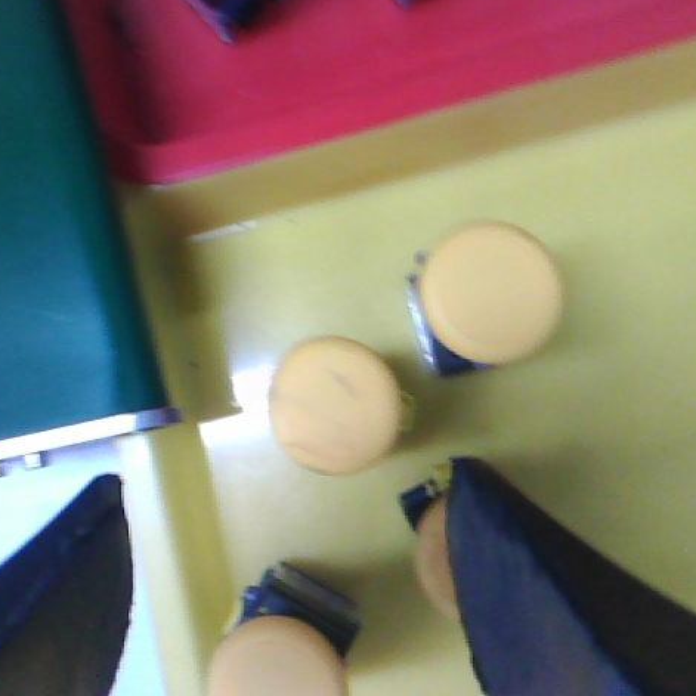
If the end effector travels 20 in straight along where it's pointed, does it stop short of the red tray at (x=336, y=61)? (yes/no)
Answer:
No.
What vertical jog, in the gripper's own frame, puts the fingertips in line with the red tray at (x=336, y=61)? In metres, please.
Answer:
0.067 up
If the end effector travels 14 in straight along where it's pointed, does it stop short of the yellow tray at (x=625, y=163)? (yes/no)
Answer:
No.
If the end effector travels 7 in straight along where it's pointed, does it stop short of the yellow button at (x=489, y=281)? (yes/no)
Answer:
No.
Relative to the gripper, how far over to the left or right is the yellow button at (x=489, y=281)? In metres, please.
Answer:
0.054 to the right
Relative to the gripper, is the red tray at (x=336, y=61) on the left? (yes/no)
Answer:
No.
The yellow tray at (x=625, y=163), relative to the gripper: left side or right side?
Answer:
right
